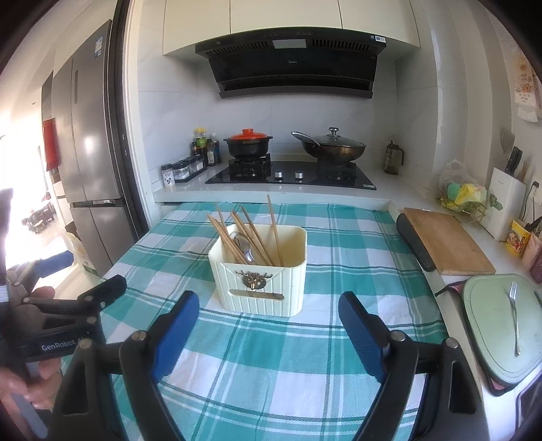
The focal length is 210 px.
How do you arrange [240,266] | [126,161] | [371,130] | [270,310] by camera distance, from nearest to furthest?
[240,266]
[270,310]
[126,161]
[371,130]

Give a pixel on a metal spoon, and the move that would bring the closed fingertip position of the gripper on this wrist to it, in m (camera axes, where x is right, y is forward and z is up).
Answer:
(246,249), offset (-0.043, 0.274, 0.007)

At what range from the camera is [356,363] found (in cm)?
27.2

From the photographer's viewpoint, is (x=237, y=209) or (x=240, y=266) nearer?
(x=240, y=266)

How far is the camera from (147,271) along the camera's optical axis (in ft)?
1.60

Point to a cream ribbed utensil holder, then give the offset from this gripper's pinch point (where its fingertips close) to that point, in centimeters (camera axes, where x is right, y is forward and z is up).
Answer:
[261,285], offset (-1.2, 20.3, -4.5)

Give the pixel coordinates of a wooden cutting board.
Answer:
(447,241)

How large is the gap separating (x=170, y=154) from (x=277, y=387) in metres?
1.11

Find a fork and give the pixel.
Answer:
[514, 315]

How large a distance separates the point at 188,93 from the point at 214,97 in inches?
7.14

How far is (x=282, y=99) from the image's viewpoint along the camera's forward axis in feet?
3.48

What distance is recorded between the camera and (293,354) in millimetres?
303

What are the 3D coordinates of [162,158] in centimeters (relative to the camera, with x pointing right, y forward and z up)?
(-53.6, 90.9, 38.4)

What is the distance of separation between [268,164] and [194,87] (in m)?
0.75

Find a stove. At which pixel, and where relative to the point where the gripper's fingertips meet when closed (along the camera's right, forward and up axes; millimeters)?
(291, 175), offset (110, 812, 314)

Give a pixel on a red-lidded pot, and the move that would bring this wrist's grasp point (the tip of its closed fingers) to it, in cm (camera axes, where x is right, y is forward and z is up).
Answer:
(249, 146), offset (-8.9, 80.4, 45.9)

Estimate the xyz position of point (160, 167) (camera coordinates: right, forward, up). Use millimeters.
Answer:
(-538, 902, 334)

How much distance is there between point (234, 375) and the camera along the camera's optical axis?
0.27 meters

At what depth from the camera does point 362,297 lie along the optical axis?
0.39m

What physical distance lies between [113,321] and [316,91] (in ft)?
4.26

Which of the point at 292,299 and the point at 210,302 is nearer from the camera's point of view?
the point at 292,299

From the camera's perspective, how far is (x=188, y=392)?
237 mm

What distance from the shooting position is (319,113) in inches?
41.85
